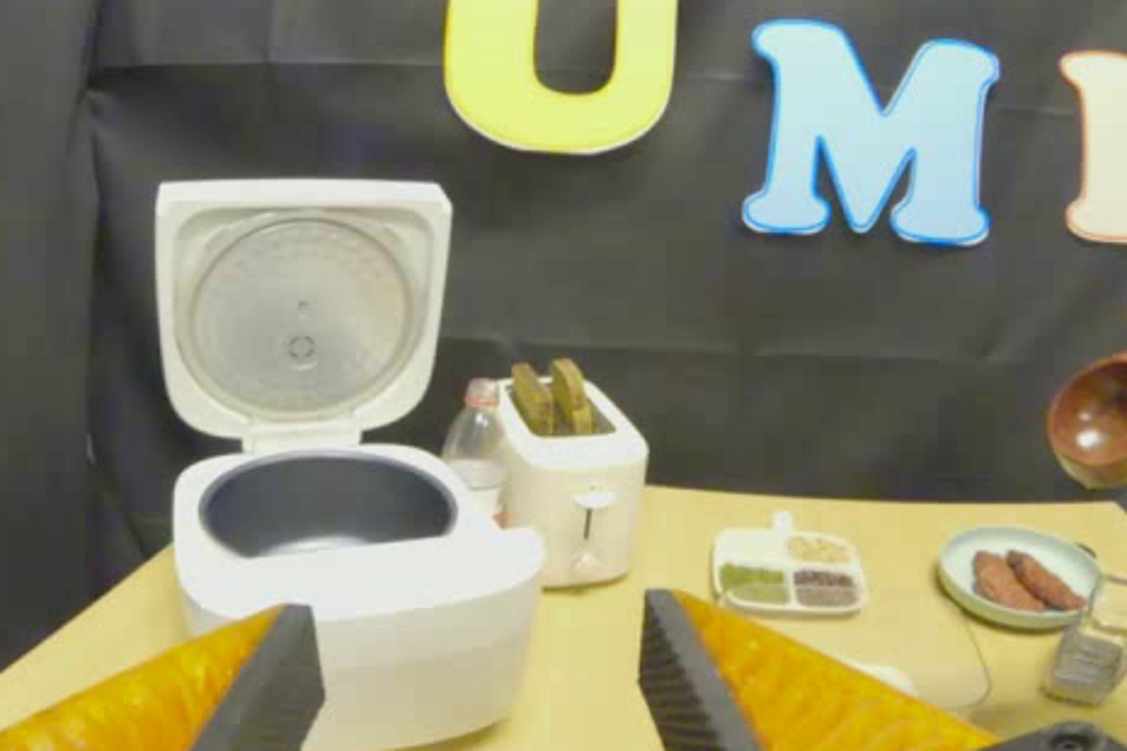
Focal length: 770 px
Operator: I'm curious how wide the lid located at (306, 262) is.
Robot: 24.9 centimetres.
